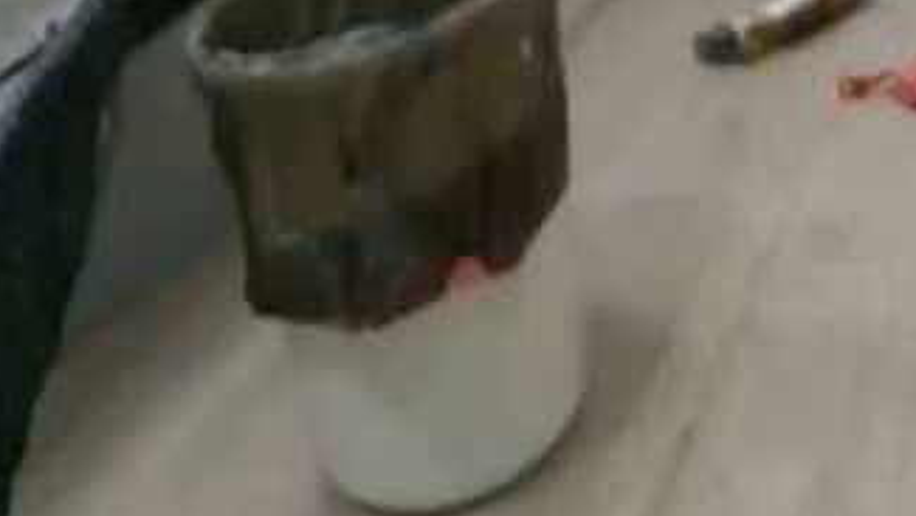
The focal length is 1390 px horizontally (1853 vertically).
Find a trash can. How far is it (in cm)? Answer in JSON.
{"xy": [379, 66], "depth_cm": 81.3}
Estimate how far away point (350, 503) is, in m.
0.949
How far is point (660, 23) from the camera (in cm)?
153.1
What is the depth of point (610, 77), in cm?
143.3
